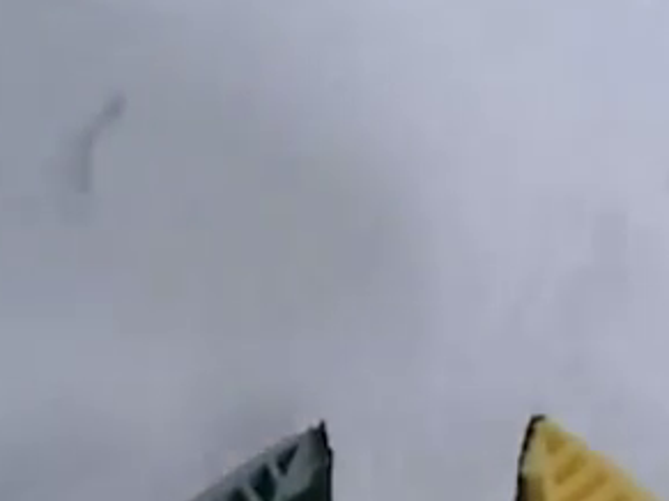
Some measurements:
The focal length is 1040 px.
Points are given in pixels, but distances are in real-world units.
line length the point at 605,378 to the point at 44,228 - 94 millimetres
line length the point at 573,230 to the point at 640,375 - 26 millimetres
line length the point at 189,207 to the point at 306,378 - 34 millimetres
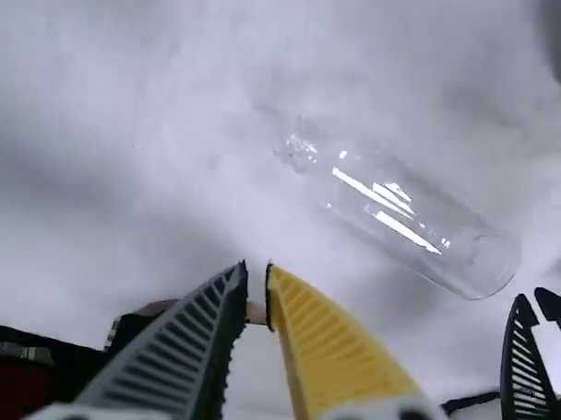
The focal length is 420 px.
line length the point at 301,9 to the point at 10,112 - 127 millimetres
line length the point at 194,96 to the point at 353,407 - 134 millimetres
line length the point at 68,173 to the point at 185,106 - 65 millimetres
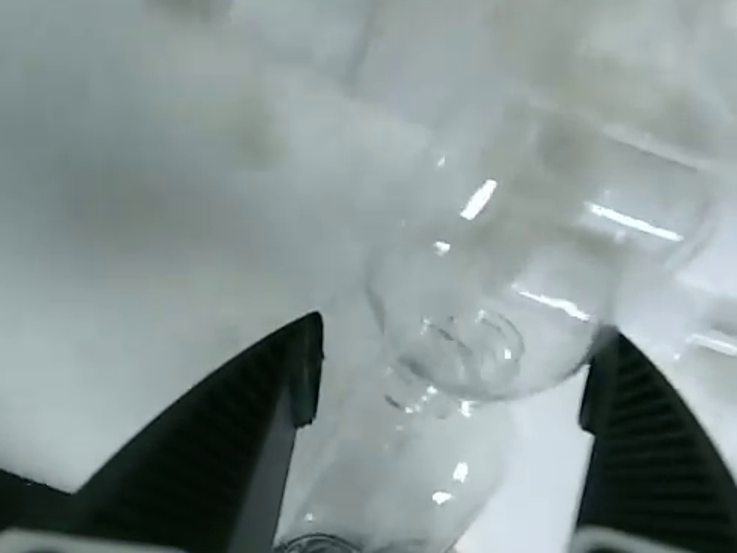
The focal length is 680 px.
line length the point at 145,47 to the point at 356,68 - 40 millimetres
line length the point at 620,106 to the point at 291,18 - 67 millimetres
line length the point at 208,151 to the point at 163,115 - 11 millimetres
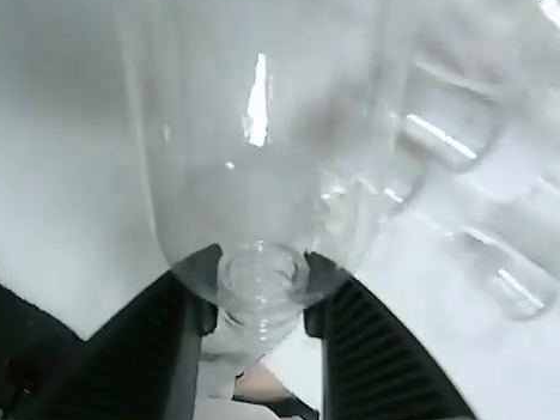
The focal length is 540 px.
line length the point at 131,210 to the point at 47,351 - 95 millimetres
line length the point at 415,249 to the point at 436,60 - 69 millimetres
line length the point at 436,70 to the point at 452,335 - 113 millimetres
